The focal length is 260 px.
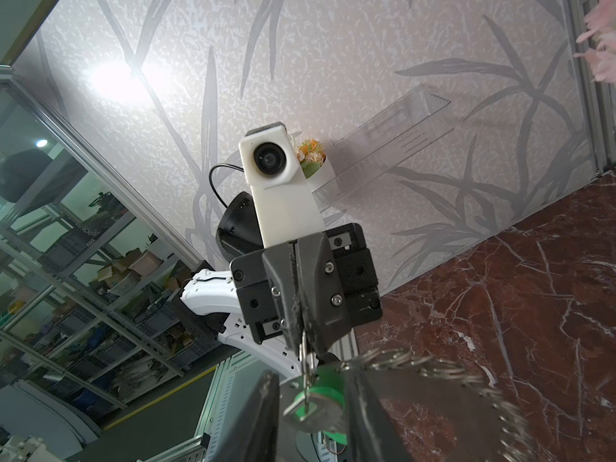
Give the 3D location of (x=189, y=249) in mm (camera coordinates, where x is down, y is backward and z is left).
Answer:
(50, -768, 349)

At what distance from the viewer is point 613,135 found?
0.582 metres

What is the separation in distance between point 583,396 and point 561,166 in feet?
1.714

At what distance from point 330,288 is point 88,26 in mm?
722

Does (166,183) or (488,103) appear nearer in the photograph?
(488,103)

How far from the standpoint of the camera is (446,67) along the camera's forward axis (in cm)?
56.2

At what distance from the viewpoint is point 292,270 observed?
0.479 feet

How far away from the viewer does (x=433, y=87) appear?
1.905 ft

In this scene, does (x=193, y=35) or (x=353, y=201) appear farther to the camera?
(x=353, y=201)

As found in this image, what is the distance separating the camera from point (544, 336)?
0.448 m

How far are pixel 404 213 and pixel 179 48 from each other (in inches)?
25.26

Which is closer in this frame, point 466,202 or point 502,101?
point 502,101

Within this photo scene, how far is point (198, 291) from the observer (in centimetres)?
41.5

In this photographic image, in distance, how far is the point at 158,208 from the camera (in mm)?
711

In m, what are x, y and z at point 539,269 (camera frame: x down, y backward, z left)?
(0.074, -0.530, -0.477)

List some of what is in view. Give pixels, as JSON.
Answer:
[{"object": "key", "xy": [325, 412]}]

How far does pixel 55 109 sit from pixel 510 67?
3.347ft

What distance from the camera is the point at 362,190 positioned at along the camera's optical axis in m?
0.690
